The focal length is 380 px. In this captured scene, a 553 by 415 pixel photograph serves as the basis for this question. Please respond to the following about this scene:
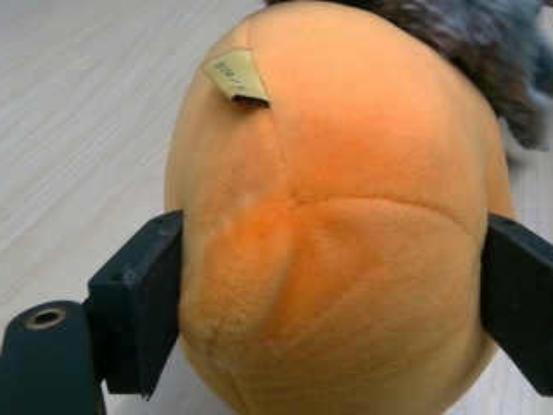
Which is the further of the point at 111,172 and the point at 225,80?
the point at 111,172

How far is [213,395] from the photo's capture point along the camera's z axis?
0.457 ft

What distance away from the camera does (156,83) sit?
0.29 meters

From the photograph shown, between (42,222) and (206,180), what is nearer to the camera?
(206,180)

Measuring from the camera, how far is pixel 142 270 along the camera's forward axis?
0.07 m

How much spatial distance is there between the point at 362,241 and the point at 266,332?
23 mm

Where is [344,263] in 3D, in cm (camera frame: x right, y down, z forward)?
(1.1, 0.9, 6.2)

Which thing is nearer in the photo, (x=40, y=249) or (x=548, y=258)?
(x=548, y=258)

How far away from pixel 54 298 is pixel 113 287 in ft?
0.44

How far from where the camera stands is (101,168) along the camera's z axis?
0.759ft

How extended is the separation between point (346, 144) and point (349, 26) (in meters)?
0.03

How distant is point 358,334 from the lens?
6.3cm

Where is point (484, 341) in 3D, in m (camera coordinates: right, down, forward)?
(0.047, 0.030, 0.082)

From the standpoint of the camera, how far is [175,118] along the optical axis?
0.26m

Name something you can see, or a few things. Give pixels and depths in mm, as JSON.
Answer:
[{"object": "small yellow tag", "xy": [235, 78], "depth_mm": 71}, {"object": "toy", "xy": [334, 215], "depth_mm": 63}]

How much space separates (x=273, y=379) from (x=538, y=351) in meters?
0.05

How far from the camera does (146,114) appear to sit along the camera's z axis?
0.27 metres

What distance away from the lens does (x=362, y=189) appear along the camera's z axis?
2.46 inches
